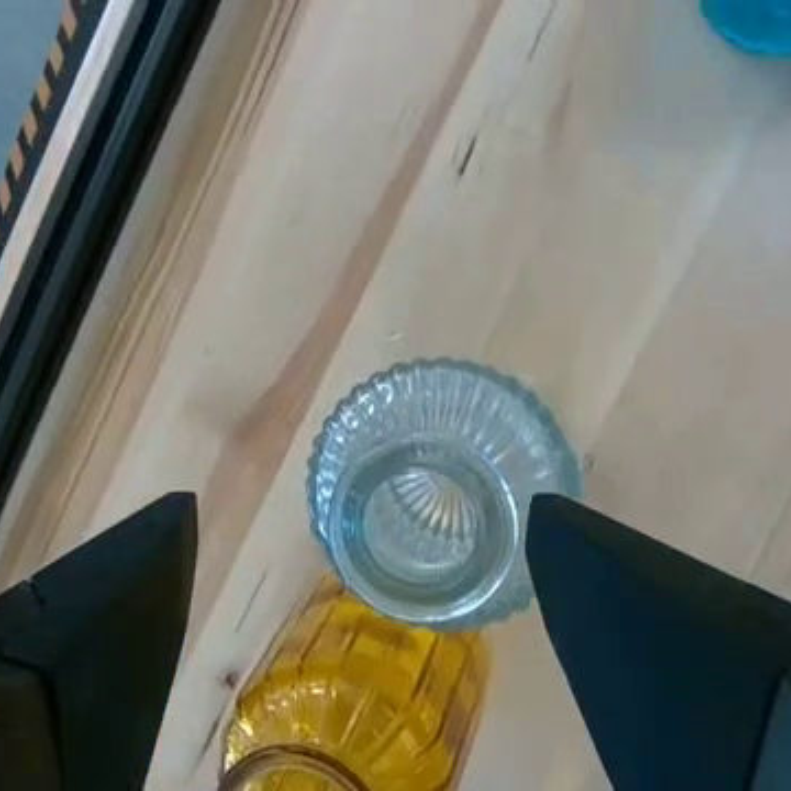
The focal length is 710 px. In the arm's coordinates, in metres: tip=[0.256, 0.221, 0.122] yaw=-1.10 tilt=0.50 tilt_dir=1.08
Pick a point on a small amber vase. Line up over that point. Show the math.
Small amber vase: pixel (359, 702)
Going straight down, the gripper lands at: (392, 515)
Error right in the picture: about -0.014 m
Error up in the picture: about -0.043 m
Picture right, in the arm's axes = (cos(yaw), sin(yaw)) = (cos(-1.10), sin(-1.10)) = (0.454, -0.891)
Picture up, in the arm's axes = (-sin(yaw), cos(yaw)) = (0.891, 0.454)
Move = error right * picture right + error up * picture up = -0.014 * (0.454, -0.891) + (-0.043) * (0.891, 0.454) = (-0.045, -0.007) m
Goal = tip + move = (0.256, 0.221) + (-0.045, -0.007) = (0.211, 0.214) m
Distance to move = sqrt((-0.045)^2 + (-0.007)^2) = 0.046 m
Lined up before moving (within 0.02 m)? 0.046 >= 0.02, so no
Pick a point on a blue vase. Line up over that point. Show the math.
Blue vase: pixel (765, 31)
Going straight down, the gripper lands at: (392, 515)
Error right in the picture: about 0.089 m
Error up in the picture: about 0.129 m
Picture right, in the arm's axes = (cos(yaw), sin(yaw)) = (cos(-1.10), sin(-1.10)) = (0.454, -0.891)
Picture up, in the arm's axes = (-sin(yaw), cos(yaw)) = (0.891, 0.454)
Move = error right * picture right + error up * picture up = 0.089 * (0.454, -0.891) + 0.129 * (0.891, 0.454) = (0.155, -0.021) m
Goal = tip + move = (0.256, 0.221) + (0.155, -0.021) = (0.411, 0.200) m
Distance to move = sqrt(0.155^2 + (-0.021)^2) = 0.156 m
Lined up before moving (within 0.02 m)? 0.156 >= 0.02, so no
